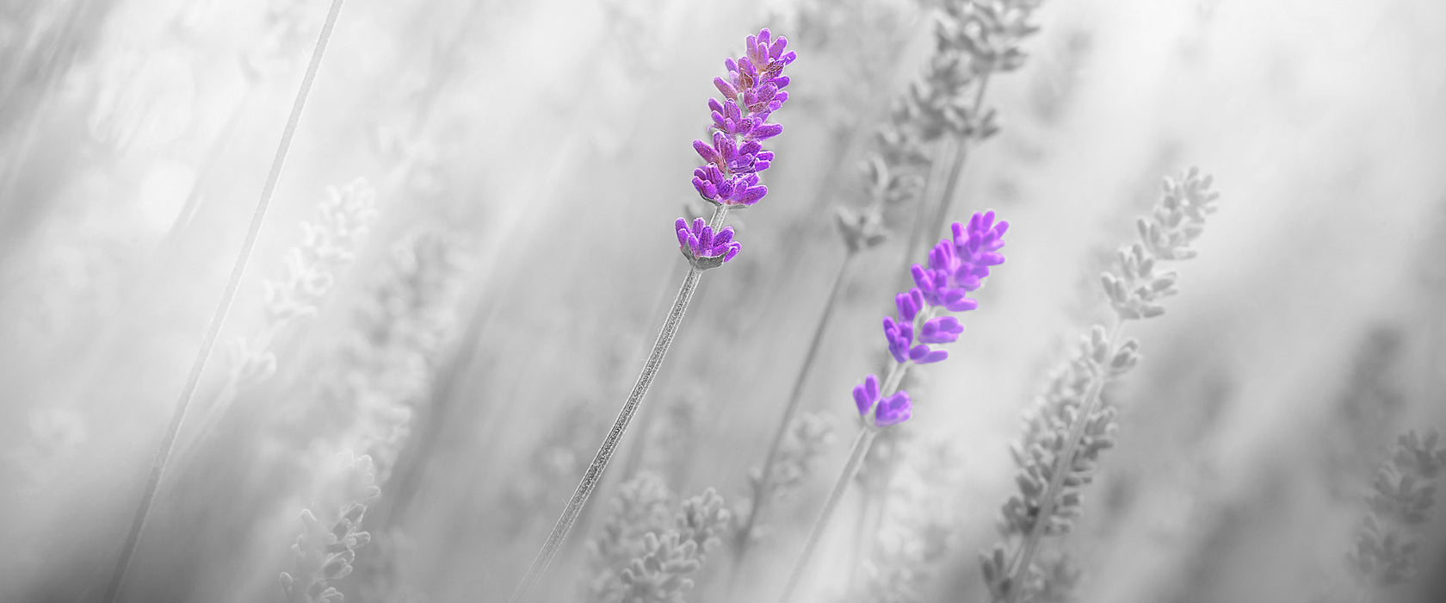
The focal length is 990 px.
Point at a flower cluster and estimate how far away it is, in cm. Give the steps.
Position in the image: (926, 307)
Edges: (863, 415), (992, 211)
Size in the image = sqrt((992 - 863)**2 + (415 - 211)**2) = 241 px
Actual size ~ 5.0 cm
Distance from the camera = focal length * actual size / size in the image = 990 * 5.0 / 241 = 20.5 cm
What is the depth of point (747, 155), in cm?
18.1
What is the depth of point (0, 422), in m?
0.30
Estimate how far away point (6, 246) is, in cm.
31.1
